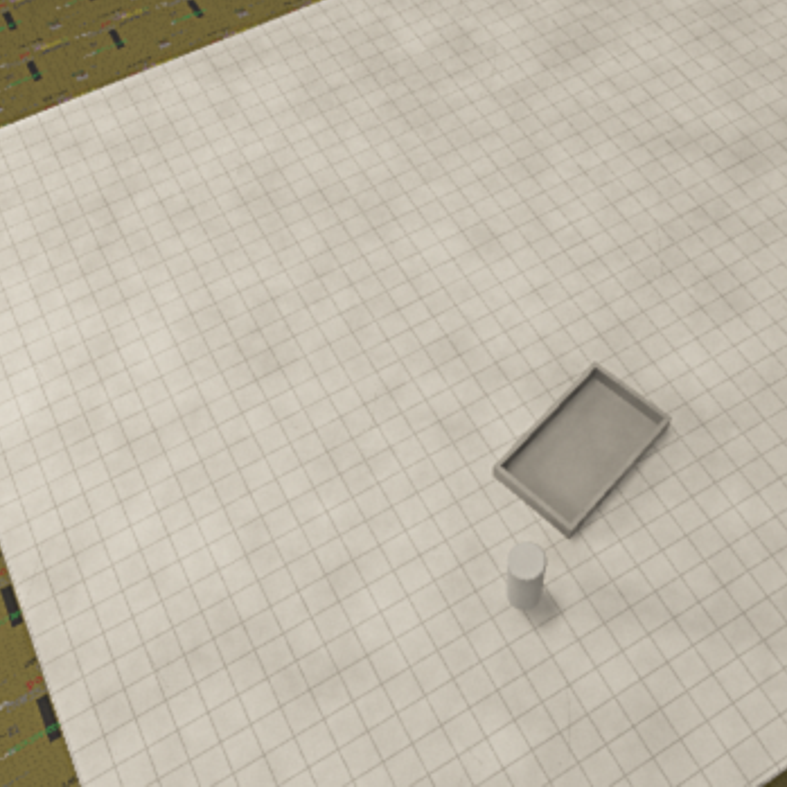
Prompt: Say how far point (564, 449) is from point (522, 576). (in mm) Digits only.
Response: 138

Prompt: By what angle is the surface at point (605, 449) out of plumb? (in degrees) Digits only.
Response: 90

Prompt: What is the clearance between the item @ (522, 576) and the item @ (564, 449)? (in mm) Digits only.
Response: 37

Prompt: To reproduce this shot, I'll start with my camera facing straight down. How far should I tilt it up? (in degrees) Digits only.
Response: 28

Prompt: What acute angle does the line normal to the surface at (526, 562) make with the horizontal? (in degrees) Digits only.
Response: 89

